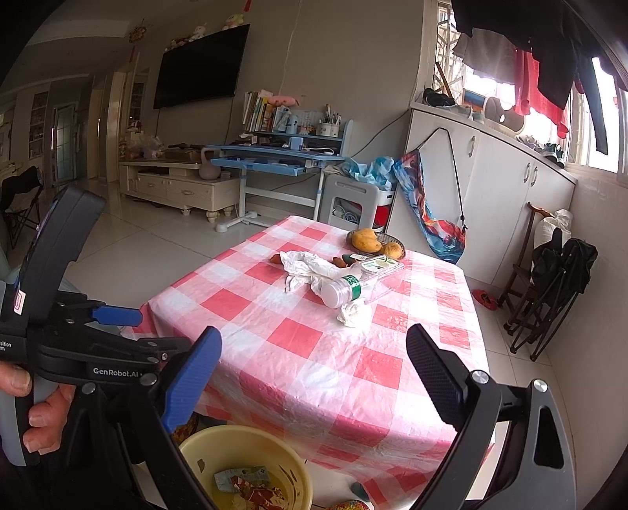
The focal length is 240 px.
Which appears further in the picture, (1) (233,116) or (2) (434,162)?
(1) (233,116)

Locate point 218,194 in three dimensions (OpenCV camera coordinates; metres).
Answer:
(-0.677, -0.487, 1.565)

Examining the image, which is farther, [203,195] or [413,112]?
[203,195]

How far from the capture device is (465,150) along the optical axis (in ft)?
3.333

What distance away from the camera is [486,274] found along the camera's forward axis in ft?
4.051

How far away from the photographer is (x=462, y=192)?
1.115 m

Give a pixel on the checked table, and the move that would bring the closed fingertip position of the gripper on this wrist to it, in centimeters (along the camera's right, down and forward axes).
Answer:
(353, 377), offset (4.4, 9.3, 12.1)

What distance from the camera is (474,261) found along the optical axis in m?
1.239

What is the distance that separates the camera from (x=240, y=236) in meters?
1.527

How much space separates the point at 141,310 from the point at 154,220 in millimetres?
1683

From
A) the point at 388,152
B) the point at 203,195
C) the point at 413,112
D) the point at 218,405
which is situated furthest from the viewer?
the point at 203,195

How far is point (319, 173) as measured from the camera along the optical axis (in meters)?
1.581

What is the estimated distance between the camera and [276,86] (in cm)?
142.1

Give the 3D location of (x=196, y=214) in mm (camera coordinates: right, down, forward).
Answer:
(-958, -402, 1779)

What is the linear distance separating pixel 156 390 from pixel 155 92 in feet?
10.409

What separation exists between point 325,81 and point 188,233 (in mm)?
1395

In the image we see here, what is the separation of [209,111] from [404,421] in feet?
7.694

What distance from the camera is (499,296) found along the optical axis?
1240mm
